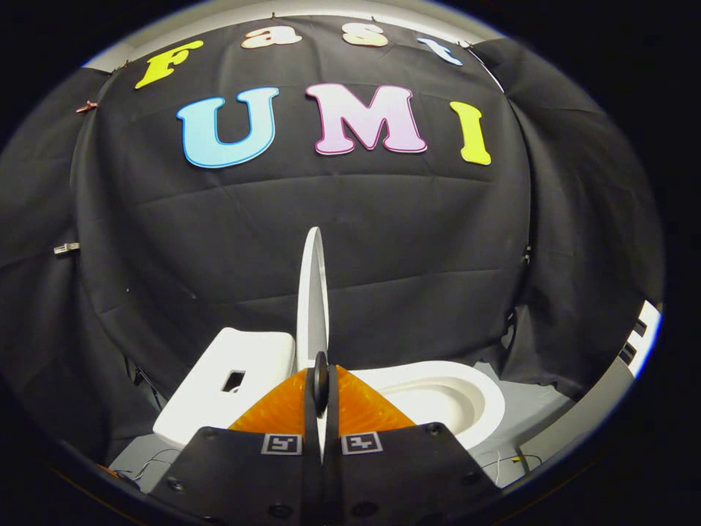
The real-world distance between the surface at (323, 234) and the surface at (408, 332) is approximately 50.6 cm.
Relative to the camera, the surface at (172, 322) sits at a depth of 63.0 cm.
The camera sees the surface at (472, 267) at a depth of 81.5 cm.
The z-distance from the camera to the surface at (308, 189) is 62.9 cm.
